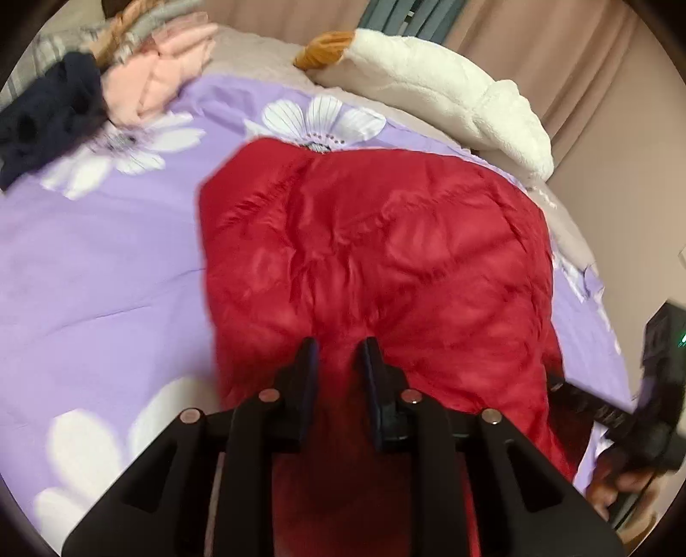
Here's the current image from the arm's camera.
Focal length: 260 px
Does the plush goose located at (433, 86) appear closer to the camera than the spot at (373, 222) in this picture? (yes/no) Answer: no
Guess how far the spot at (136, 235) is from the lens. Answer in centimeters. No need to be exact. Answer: Approximately 19 centimeters.
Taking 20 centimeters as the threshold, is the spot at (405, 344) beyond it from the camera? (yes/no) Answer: no
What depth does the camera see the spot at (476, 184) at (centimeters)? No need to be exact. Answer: Approximately 13 centimeters.
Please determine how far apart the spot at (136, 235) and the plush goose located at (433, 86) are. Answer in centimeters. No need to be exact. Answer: Just about 59 centimeters.
